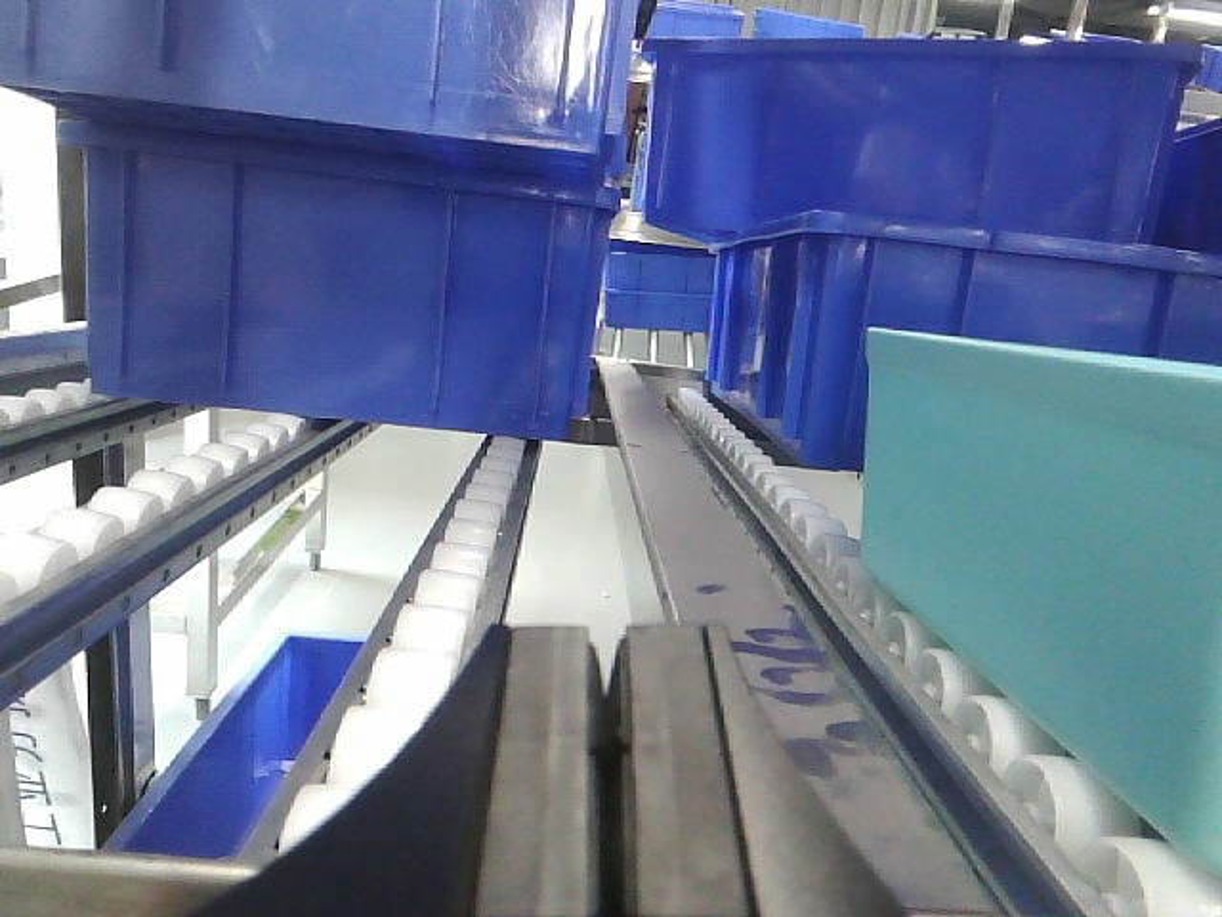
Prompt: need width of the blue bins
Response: 17.3 centimetres

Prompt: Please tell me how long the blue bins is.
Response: 32.2 centimetres

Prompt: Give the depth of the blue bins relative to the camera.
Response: 61.1 centimetres

